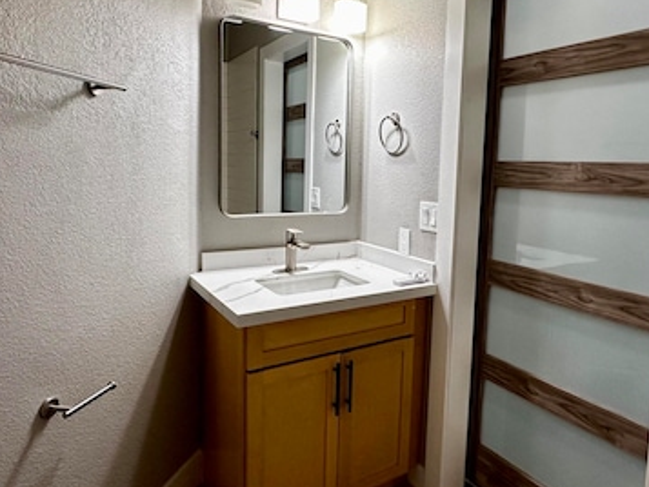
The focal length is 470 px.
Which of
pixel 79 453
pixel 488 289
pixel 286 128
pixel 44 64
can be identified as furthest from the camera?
pixel 286 128

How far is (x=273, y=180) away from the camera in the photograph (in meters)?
2.10

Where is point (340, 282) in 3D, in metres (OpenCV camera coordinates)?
(0.09, 0.16, 2.03)

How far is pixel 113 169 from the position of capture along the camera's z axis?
1.45 metres

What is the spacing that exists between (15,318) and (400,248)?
131cm

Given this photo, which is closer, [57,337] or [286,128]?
[57,337]

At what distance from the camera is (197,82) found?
1.84 m

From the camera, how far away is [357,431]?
1748 millimetres

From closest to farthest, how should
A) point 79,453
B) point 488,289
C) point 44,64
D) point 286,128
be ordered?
point 44,64 → point 79,453 → point 488,289 → point 286,128

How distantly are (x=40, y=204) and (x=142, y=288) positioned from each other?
1.55 feet

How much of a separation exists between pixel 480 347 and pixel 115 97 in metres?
1.52

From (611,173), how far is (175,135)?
1.44 m

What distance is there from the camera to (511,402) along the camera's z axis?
67.7 inches

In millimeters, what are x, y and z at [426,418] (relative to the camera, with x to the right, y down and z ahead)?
(421, 692, 1909)

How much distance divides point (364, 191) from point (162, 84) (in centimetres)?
98

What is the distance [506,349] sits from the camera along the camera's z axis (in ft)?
5.61

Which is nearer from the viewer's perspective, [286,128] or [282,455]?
[282,455]

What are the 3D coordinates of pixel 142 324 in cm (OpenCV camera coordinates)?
(-57, 25, 164)

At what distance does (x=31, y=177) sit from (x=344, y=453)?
1300mm

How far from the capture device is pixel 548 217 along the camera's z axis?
1492 millimetres

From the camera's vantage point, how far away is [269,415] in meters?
1.59

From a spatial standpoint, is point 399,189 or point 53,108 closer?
point 53,108

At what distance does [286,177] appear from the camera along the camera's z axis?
212cm
